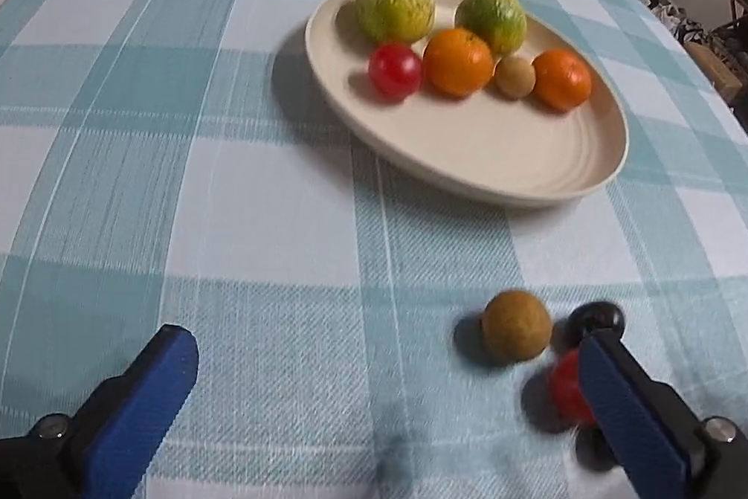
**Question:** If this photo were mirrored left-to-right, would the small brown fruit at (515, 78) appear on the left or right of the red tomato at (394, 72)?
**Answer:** Left.

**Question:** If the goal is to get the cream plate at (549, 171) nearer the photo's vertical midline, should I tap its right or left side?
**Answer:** Right.

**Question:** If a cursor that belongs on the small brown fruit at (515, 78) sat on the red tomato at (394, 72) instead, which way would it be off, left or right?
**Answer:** Left.

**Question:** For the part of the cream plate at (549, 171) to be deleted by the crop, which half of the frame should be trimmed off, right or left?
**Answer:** Right.

